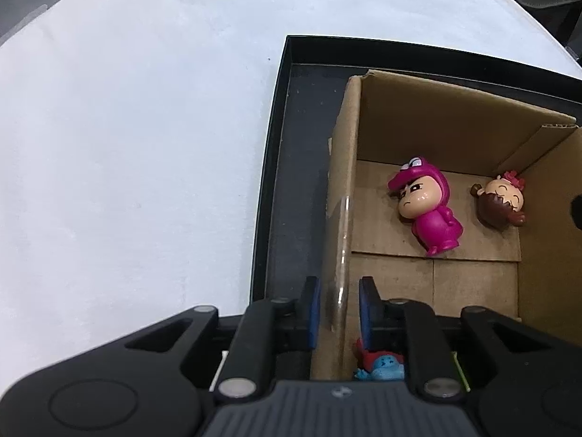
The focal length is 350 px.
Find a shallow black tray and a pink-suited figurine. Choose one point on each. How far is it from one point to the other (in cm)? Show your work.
Shallow black tray: at (316, 68), depth ≈ 30.3 cm
Pink-suited figurine: at (421, 186), depth ≈ 22.4 cm
Offset in the image plane ≈ 13.3 cm
Depth offset = 30.3 - 22.4 = 7.9 cm
Distance = sqrt(offset in the image plane^2 + depth offset^2) = sqrt(13.3^2 + 7.9^2) = 15.5 cm
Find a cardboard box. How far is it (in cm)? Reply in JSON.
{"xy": [541, 273], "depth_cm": 21.7}
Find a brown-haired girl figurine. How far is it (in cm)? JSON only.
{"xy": [499, 200], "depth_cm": 23.1}
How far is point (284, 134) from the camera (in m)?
0.277
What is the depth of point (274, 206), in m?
0.256
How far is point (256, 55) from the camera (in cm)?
31.3
